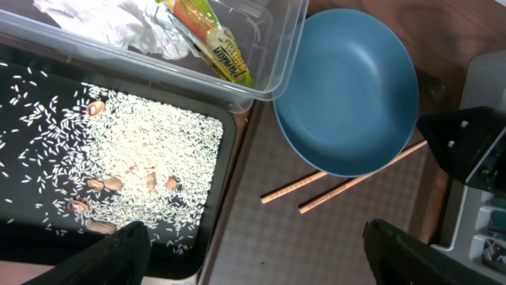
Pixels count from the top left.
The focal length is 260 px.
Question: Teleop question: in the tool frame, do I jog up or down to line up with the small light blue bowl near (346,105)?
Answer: Go down.

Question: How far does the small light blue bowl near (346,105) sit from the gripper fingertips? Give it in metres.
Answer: Close to 0.304 metres.

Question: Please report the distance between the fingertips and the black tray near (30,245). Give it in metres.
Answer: roughly 0.287 metres

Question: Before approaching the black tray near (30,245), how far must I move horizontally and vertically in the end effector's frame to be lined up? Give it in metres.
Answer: Move 0.227 metres to the left and 0.134 metres down.

